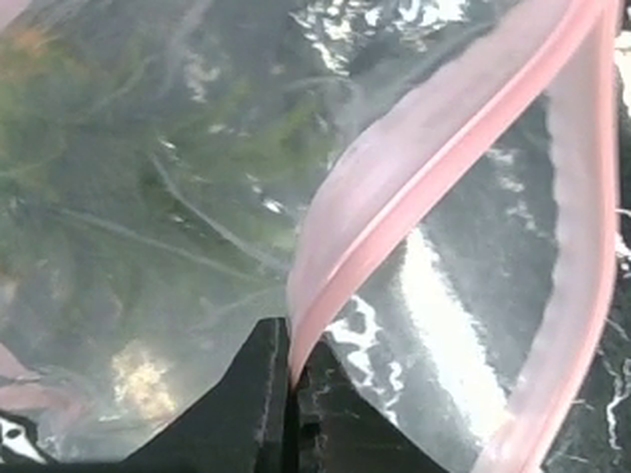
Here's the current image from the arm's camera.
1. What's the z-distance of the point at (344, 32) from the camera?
13.2 inches
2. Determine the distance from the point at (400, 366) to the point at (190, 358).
3.8 inches
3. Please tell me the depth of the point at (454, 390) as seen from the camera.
14.1 inches
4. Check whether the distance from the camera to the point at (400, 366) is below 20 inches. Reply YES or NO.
YES
